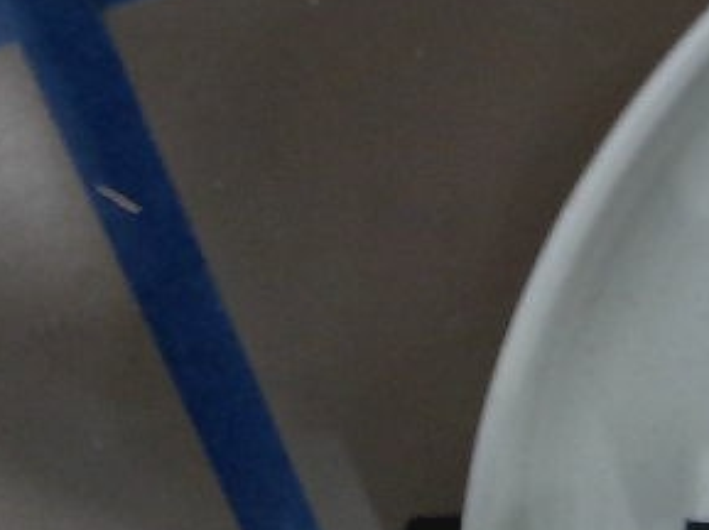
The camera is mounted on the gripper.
Tell me how far it is between point 408,379 and point 339,136. [cm]
=> About 3.9 cm
what depth is point 305,226 at
[cm]
=> About 16.1 cm
So how far away from us is point 408,379 in this picture, in cm?
=> About 17.2 cm
